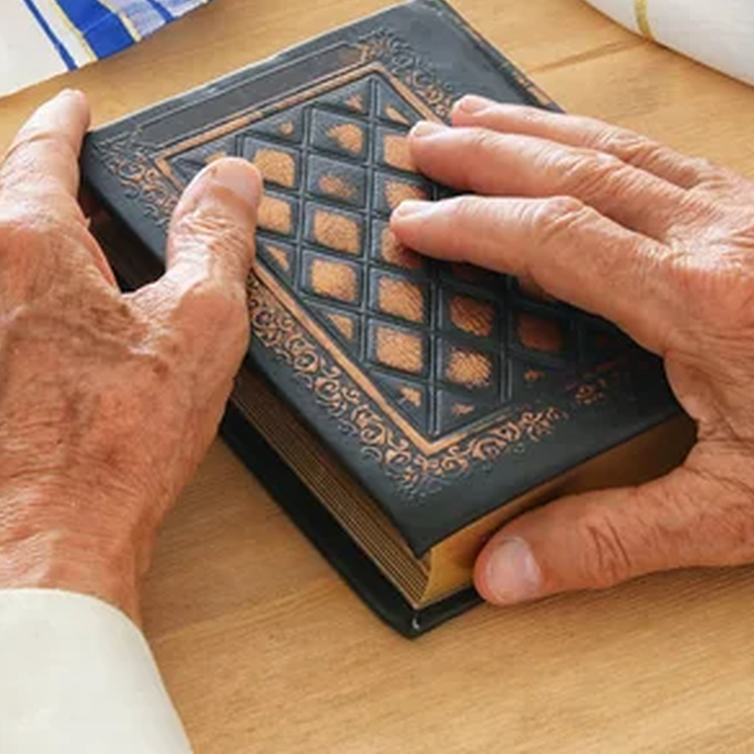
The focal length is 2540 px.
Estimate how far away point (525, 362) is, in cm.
70.5
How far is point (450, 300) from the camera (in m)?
0.717
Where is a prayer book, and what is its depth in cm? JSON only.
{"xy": [388, 321], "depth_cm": 71.0}
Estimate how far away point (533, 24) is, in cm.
87.2
